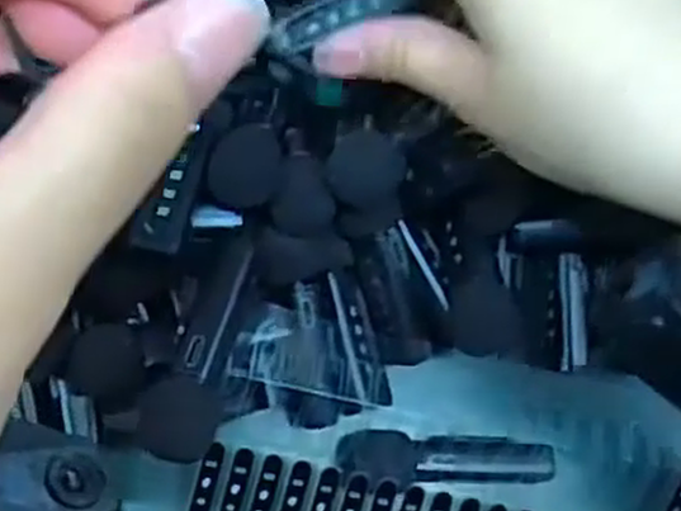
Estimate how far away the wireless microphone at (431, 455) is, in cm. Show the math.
Opposite edges: (334, 454), (554, 471)
Real span across the view ~ 6.7 cm
Span in pixels = sqrt((554 - 334)**2 + (471 - 454)**2) = 221 px
Focal length ~ 1000 px
Distance from the camera = focal length * real span / span in pixels = 1000 * 6.7 / 221 = 30.3 cm
